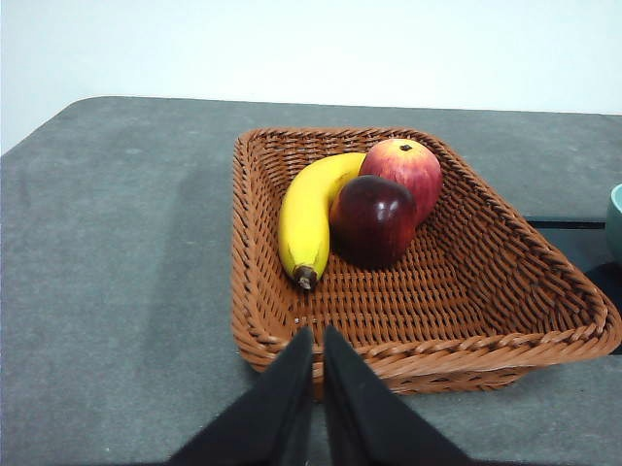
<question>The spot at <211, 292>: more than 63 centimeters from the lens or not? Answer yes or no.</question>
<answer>no</answer>
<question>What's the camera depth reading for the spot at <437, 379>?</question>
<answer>24.2 centimeters</answer>
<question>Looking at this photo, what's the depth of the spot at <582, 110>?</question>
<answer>78.1 centimeters</answer>
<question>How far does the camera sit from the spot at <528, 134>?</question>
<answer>66.6 centimeters</answer>
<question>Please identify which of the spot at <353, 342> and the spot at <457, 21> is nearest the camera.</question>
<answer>the spot at <353, 342></answer>
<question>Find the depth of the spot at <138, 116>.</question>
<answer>62.5 centimeters</answer>
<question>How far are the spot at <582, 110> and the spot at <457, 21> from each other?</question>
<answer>29.1 centimeters</answer>
